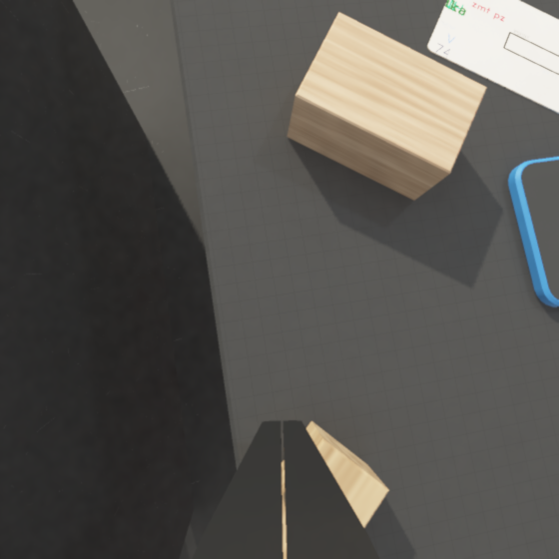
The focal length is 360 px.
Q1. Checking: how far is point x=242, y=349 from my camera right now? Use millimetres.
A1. About 171 millimetres

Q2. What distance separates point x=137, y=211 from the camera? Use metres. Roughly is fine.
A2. About 0.81 metres

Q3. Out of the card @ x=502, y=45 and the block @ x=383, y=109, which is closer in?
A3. The block

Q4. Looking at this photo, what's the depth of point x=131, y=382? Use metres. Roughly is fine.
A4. About 0.61 metres

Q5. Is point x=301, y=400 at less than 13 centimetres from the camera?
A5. Nope

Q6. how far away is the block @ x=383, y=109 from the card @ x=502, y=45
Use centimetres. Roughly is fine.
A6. About 11 centimetres

